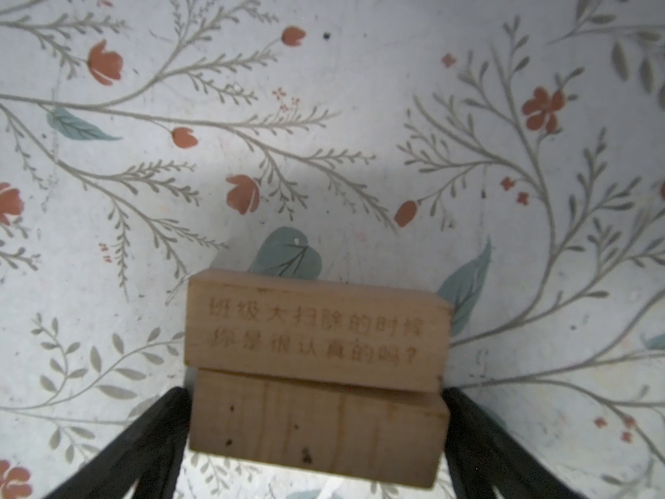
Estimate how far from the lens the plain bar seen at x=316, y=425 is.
0.082 metres
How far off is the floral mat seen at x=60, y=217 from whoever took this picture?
0.085 metres
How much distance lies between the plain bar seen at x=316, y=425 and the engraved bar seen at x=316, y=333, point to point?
0.026 metres
